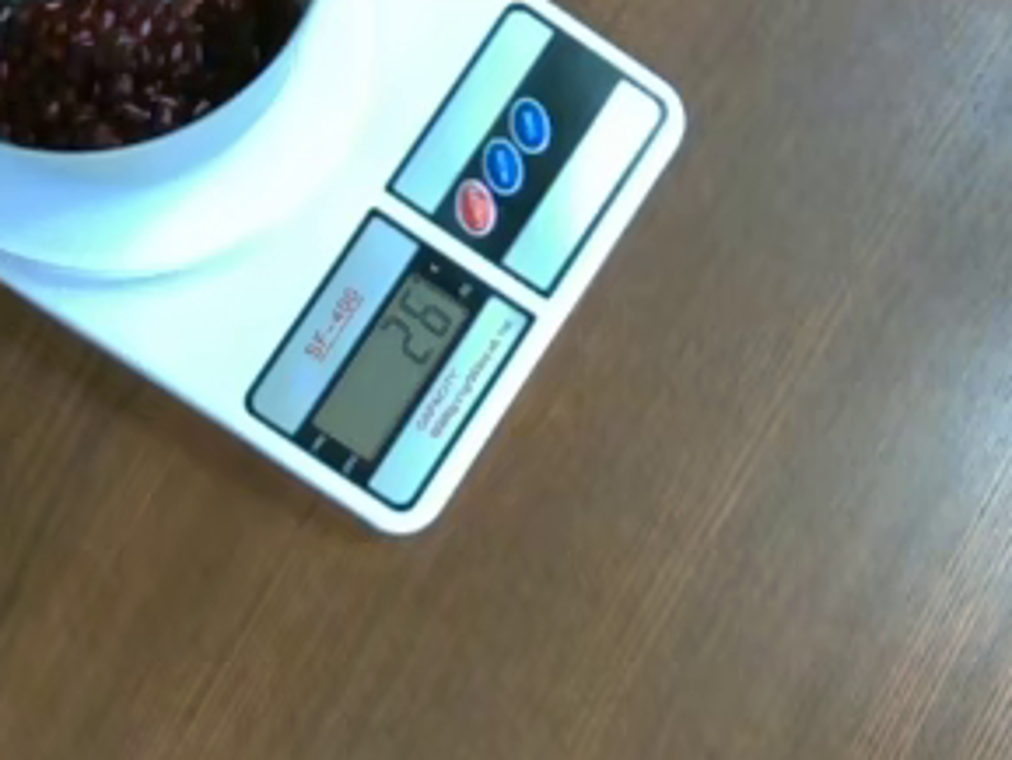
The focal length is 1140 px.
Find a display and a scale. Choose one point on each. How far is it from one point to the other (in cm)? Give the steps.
Display: pixel (421, 320), depth ≈ 32.0 cm
Scale: pixel (334, 281), depth ≈ 31.9 cm
Difference across the image ≈ 2.7 cm
Depth difference = 32.0 - 31.9 = 0.1 cm
Total distance = sqrt(difference across the image^2 + depth difference^2) = sqrt(2.7^2 + 0.1^2) = 2.7 cm
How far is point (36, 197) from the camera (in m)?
0.294
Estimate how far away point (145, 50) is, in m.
0.295
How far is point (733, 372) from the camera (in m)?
0.334
